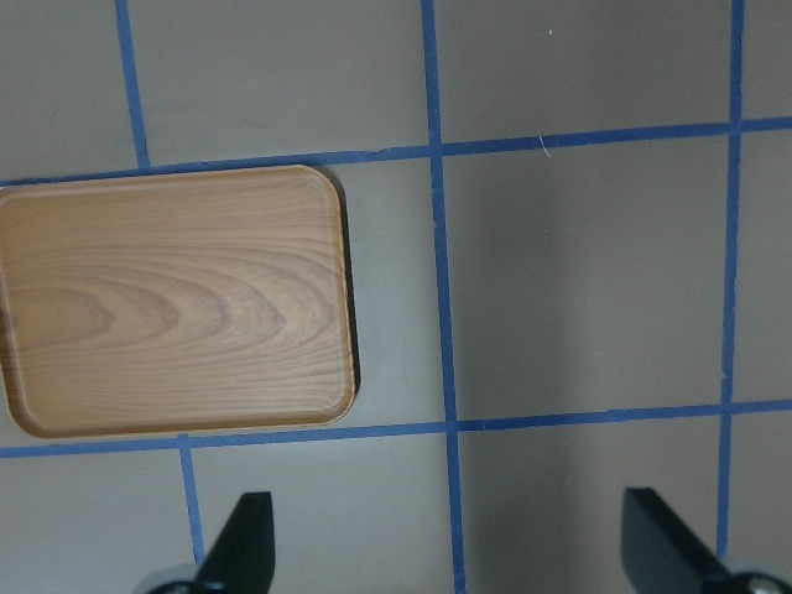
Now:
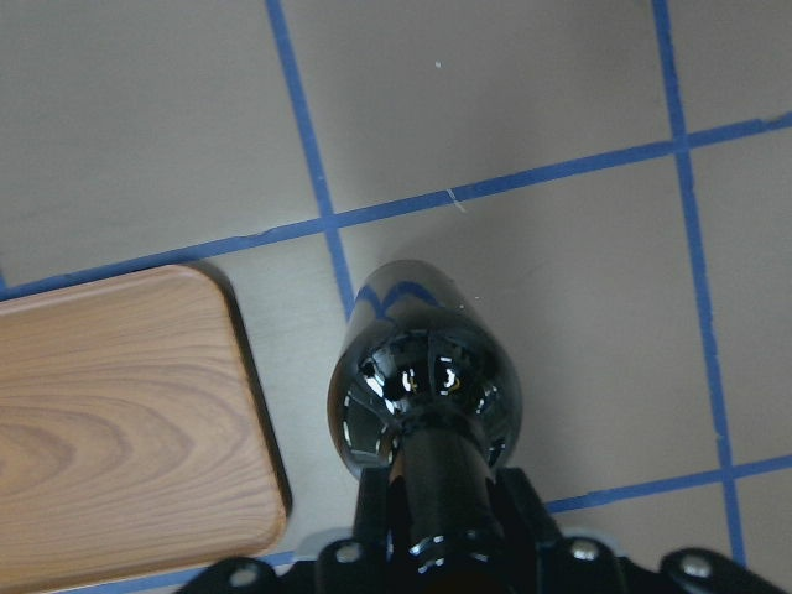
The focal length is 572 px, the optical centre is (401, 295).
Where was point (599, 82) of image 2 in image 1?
[677, 66]
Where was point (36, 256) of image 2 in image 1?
[179, 141]
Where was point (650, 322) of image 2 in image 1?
[685, 273]
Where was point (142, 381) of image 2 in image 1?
[252, 263]
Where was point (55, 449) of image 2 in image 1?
[164, 311]
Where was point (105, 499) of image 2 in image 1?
[200, 361]
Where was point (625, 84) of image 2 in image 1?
[698, 71]
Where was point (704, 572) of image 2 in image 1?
on the gripper
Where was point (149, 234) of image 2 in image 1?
[280, 137]
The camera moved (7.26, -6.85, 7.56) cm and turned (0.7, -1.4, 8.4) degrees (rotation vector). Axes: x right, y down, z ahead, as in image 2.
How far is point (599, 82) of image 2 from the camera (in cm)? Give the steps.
Match in image 1: (677, 66)
Lens distortion: small
Without the rotation = (677, 66) rotated by (-0.7, 1.4, -8.4) degrees = (657, 32)
Disparity in x = 657 - 599 = 58 px
Pixels from centre = 657 - 401 = 256 px
Depth = (focal length * move right - pixels from centre * move ahead) / disparity = (572 * 7.26 - 256 * 7.56) / 58 = (4152.72 - 1935.36) / 58 = 2217.36 / 58 = 38.2 cm
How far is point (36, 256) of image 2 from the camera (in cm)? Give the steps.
Match in image 1: (179, 141)
Lens distortion: small
Without the rotation = (179, 141) rotated by (-0.7, 1.4, -8.4) degrees = (176, 182)
Disparity in x = 176 - 36 = 140 px
Pixels from centre = 176 - 401 = -225 px
Depth = (focal length * move right - pixels from centre * move ahead) / disparity = (572 * 7.26 - (-225) * 7.56) / 140 = (4152.72 - (-1701)) / 140 = 5853.72 / 140 = 41.8 cm
